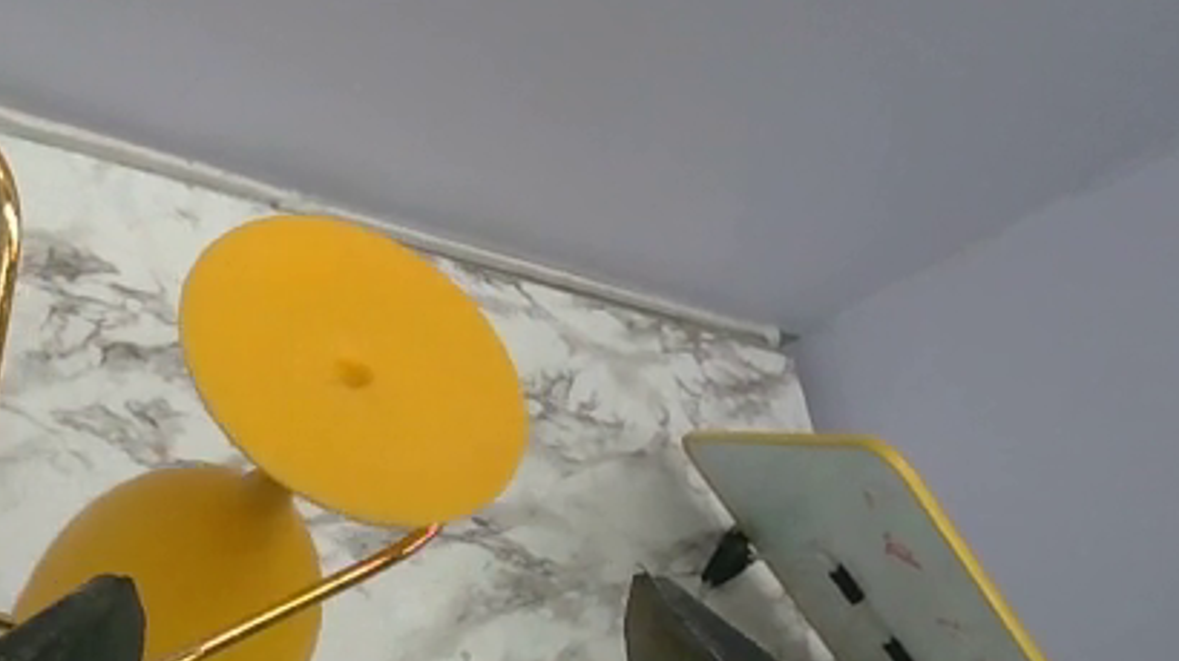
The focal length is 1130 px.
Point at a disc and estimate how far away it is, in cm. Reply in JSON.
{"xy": [340, 357], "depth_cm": 21.7}
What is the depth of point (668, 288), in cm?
95.0
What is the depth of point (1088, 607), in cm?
87.2
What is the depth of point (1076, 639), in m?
0.878
